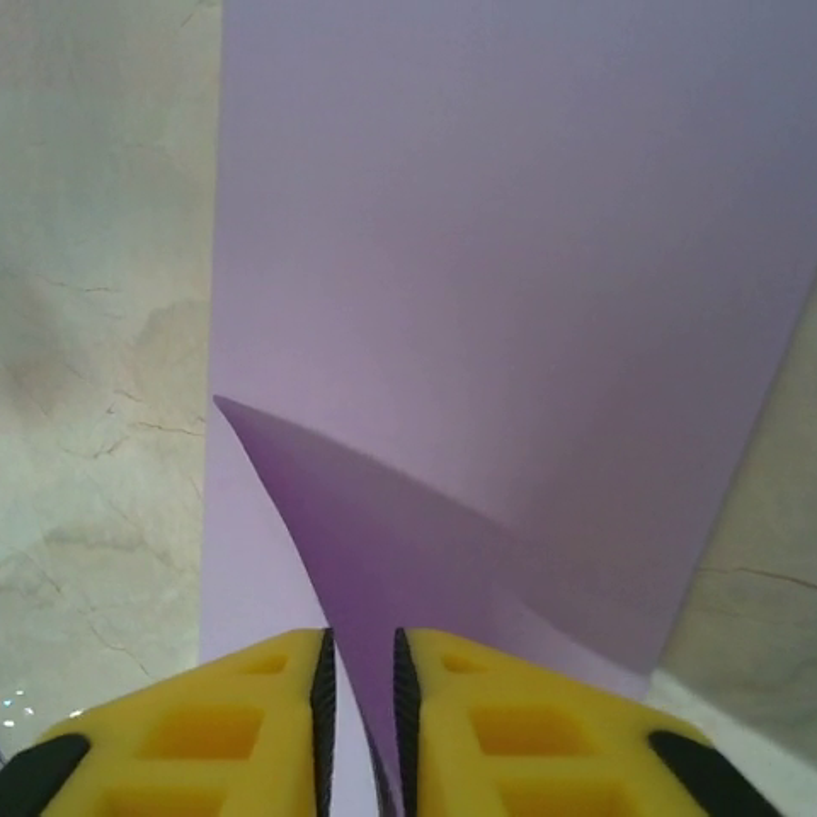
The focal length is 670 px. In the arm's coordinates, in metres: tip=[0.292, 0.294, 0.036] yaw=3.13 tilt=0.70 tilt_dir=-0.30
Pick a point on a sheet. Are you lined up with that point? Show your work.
Sheet: pixel (533, 239)
Spot straight below the gripper: (463, 585)
Offset right in the picture ≈ 0.010 m
Offset up in the picture ≈ 0.057 m
Picture right, in the arm's axes = (cos(yaw), sin(yaw)) = (cos(3.13), sin(3.13)) = (-1.000, 0.012)
Picture up, in the arm's axes = (-sin(yaw), cos(yaw)) = (-0.012, -1.000)
Move = offset right · picture right + offset up · picture up = 0.010 · (-1.000, 0.012) + 0.057 · (-0.012, -1.000) = (-0.011, -0.057) m
Target = tip + move = (0.292, 0.294) + (-0.011, -0.057) = (0.281, 0.237) m
Distance to move = √((-0.011)² + (-0.057)²) = 0.058 m
Lined up (within 0.02 m)? 0.058 ≥ 0.02, so no
